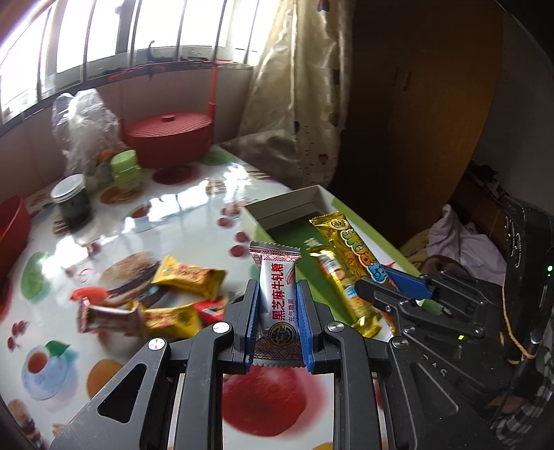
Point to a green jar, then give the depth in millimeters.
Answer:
(124, 169), 291 millimeters

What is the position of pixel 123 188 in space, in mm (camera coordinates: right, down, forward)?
(-272, -80, 307)

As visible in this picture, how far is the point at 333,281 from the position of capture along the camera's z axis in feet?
0.781

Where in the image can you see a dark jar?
[71,201]

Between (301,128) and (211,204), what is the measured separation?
45.8 cm

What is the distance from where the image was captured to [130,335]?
0.146m

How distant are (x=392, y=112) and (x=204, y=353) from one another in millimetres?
964

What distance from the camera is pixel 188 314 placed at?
0.183 metres

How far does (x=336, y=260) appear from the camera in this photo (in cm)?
24.9

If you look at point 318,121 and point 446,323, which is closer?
point 446,323

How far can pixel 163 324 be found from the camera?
16.3 centimetres

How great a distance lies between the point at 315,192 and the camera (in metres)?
0.354

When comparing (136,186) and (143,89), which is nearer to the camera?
(136,186)

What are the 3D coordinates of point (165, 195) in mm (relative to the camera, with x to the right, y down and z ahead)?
(-186, -63, 326)

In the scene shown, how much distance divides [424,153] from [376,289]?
84.3cm

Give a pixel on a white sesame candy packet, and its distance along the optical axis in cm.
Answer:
(277, 294), 10.9 cm

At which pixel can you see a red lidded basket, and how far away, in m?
(170, 135), 0.352 m

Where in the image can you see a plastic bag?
(82, 121)

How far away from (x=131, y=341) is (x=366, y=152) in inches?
39.40

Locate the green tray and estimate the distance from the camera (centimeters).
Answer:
[277,207], 31.9 centimeters

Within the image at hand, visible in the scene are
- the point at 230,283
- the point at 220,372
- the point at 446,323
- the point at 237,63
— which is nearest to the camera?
the point at 220,372

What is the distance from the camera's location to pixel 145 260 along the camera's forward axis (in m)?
0.229

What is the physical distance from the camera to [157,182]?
34.8cm
